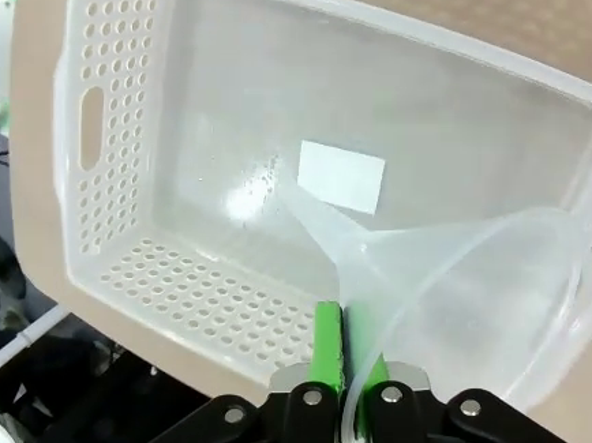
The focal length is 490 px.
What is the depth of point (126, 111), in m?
0.285
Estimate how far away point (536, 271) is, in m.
0.267
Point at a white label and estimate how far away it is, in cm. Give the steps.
Pixel: (340, 175)
Edges: (299, 168), (379, 187)
Apparent size = √((379 − 299)² + (187 − 168)²) = 82 px
Physical size ≈ 4.9 cm
Distance from the camera = focal length × physical size / apparent size = 490 × 4.9 / 82 = 29.3 cm
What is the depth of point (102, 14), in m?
0.233
